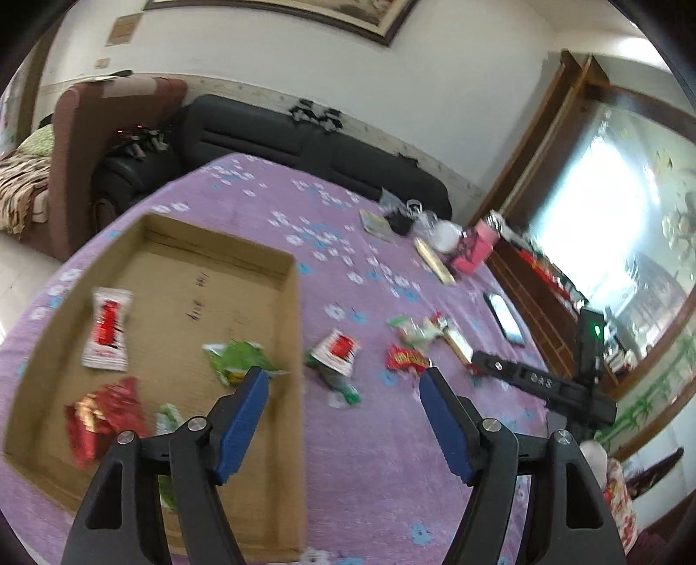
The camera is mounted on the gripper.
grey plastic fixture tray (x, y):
Not visible.
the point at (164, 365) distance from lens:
175 millimetres.
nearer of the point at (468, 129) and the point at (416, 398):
The point at (416, 398).
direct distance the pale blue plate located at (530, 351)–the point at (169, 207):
Not in frame.
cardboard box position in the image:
(287, 278)
